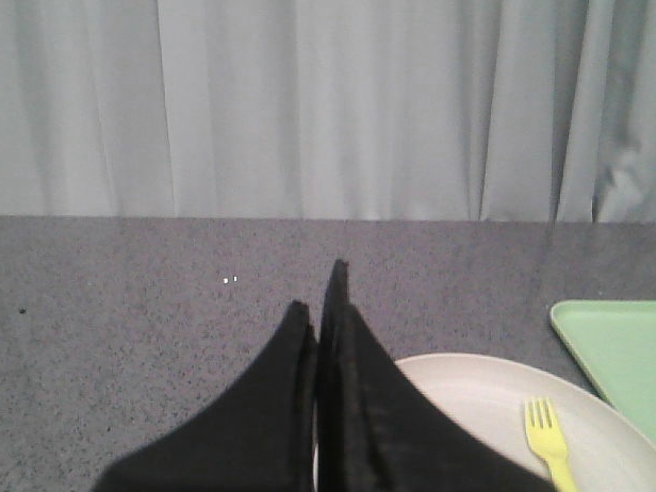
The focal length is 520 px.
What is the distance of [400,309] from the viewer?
1.803 ft

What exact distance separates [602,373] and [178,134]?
1.857 ft

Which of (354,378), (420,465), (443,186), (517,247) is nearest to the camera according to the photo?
(420,465)

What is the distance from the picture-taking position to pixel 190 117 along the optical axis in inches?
27.29

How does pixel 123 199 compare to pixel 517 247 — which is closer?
pixel 517 247

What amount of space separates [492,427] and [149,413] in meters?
0.26

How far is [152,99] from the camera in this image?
682 mm

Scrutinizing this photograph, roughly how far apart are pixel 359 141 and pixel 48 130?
422mm

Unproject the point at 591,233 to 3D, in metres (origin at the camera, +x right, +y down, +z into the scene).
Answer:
(0.366, -0.017, 0.730)

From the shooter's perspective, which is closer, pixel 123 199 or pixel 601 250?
pixel 601 250

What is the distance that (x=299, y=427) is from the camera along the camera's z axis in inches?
2.95

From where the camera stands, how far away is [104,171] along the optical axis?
2.397 ft

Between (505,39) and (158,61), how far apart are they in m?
0.44

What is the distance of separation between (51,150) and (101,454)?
49.2 centimetres

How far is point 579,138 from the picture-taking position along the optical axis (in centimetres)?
70.7

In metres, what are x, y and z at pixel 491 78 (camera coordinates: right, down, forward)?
(0.214, -0.219, 0.677)

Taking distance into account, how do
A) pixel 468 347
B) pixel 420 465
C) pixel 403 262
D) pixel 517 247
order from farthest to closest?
pixel 517 247, pixel 403 262, pixel 468 347, pixel 420 465

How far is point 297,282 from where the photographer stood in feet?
1.95

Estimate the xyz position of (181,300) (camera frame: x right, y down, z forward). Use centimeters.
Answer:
(-15.6, 5.8, 56.1)

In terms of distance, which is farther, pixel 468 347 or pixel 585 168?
pixel 585 168

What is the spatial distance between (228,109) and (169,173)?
126 mm

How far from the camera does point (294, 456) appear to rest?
64 millimetres

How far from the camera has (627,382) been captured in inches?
17.80
